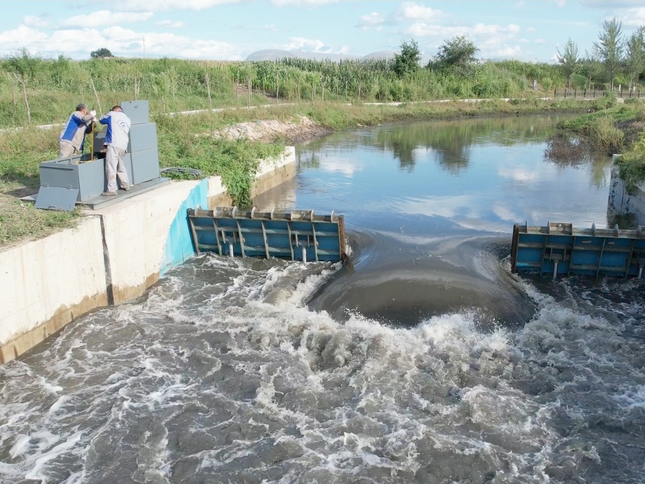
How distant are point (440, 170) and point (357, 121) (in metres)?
15.7

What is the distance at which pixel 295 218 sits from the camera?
13.1m

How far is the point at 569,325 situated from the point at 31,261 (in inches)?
339

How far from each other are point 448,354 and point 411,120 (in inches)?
1370

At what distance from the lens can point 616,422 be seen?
746 centimetres

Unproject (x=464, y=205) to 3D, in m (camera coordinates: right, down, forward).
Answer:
(4.25, -1.10, 17.87)

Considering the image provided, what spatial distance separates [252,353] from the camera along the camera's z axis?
31.0ft

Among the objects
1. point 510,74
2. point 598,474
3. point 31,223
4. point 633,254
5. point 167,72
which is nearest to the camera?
point 598,474

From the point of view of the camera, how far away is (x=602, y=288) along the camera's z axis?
1169 cm

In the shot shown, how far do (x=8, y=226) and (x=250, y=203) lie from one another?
7943mm

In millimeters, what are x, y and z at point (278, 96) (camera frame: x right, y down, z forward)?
(-2856, -9521, 39934)

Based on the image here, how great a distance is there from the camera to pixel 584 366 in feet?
28.8

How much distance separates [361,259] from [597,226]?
22.3 ft

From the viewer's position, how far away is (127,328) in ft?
33.9

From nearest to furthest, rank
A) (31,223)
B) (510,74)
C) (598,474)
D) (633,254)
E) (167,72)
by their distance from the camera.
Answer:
(598,474) → (31,223) → (633,254) → (167,72) → (510,74)

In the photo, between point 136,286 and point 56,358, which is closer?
point 56,358

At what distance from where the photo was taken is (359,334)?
32.2 ft

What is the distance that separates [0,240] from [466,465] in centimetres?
737

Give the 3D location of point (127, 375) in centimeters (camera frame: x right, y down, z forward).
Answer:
(-281, 193, 894)

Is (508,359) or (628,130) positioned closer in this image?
(508,359)

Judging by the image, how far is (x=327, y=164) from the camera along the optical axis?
24.9 meters

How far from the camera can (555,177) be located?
2217 cm

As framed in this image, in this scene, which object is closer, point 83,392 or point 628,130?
point 83,392
